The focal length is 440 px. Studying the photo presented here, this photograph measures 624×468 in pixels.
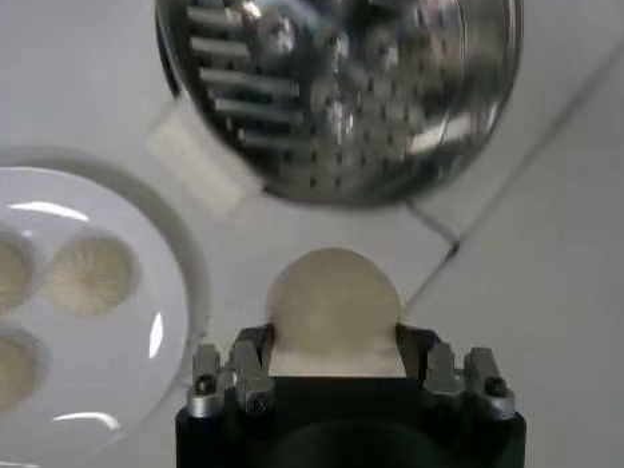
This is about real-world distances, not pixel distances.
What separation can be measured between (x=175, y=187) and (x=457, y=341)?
1.472ft

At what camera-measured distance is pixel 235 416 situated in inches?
5.57

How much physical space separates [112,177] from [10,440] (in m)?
0.303

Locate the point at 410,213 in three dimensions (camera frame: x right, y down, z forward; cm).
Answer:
(13.6, -2.9, 60.3)

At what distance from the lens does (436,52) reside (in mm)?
405

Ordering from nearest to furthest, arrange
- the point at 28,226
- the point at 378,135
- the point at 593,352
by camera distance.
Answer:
the point at 378,135 < the point at 28,226 < the point at 593,352

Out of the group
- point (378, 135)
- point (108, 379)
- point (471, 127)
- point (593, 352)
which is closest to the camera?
point (471, 127)

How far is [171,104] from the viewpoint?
0.488 metres

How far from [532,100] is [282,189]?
0.484 metres

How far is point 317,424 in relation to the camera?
136 mm

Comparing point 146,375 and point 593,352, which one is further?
point 593,352

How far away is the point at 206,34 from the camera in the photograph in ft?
1.156

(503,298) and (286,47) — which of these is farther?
(503,298)

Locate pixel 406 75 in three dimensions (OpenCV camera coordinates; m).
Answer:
(0.087, -0.145, 0.399)

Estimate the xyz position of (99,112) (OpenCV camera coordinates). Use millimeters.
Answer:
(-228, -130, 468)

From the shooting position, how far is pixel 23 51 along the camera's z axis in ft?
1.443

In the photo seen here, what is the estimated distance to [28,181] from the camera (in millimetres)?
434

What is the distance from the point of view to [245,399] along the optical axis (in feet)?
0.471

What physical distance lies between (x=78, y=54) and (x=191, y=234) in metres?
0.223

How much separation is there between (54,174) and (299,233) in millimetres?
276

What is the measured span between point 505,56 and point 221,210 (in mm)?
270

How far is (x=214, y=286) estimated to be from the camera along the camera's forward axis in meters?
0.530

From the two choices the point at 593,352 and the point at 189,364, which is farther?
the point at 593,352
